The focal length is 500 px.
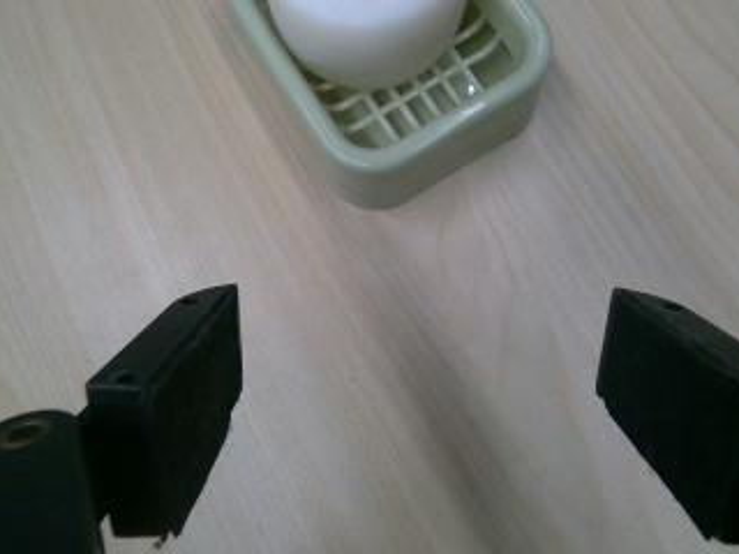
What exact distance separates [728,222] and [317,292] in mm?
151

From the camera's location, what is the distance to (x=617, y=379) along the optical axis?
8.9 centimetres

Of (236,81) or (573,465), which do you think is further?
(236,81)

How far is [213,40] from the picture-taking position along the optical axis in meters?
0.21

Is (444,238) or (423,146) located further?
(444,238)

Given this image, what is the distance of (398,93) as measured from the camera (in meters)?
0.18

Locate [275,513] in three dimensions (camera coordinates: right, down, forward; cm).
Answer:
(-3.2, 8.2, 17.3)

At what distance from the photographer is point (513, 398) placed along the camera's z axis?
0.17 meters

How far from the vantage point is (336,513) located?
17.1 cm

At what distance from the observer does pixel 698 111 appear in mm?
187

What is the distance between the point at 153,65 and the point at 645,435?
0.22 metres

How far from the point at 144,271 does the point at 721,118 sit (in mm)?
226

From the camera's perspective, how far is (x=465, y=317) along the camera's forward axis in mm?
180

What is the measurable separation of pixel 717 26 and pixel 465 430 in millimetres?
182

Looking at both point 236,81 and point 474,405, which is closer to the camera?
point 474,405

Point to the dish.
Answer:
(437, 139)

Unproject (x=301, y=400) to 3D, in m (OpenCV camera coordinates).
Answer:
(-0.024, 0.044, 0.179)

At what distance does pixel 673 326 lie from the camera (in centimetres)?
7.7
